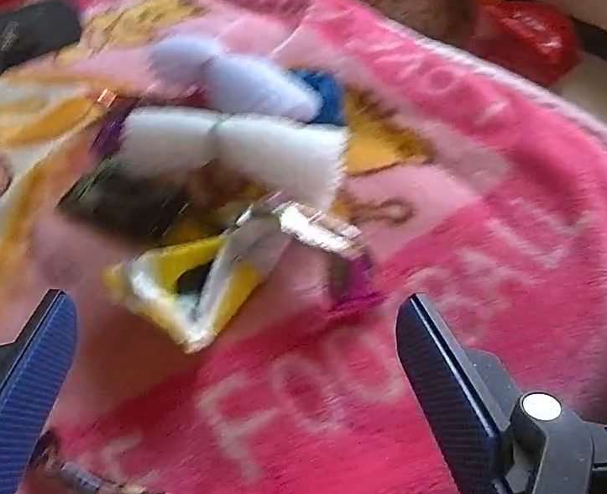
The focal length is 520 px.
deeper object, pixel x=80, y=270 vs pixel x=130, y=416:
Pixel x=80, y=270.
depth reading for pixel x=313, y=432:
21 centimeters.
distance camera to pixel x=76, y=39:
14 centimeters.
spatial distance pixel x=483, y=296 to pixel x=76, y=39:
22 centimeters.
camera-to-pixel x=483, y=296 distance:
25 centimeters.
closer: pixel x=273, y=89 or pixel x=207, y=444:
Pixel x=207, y=444.
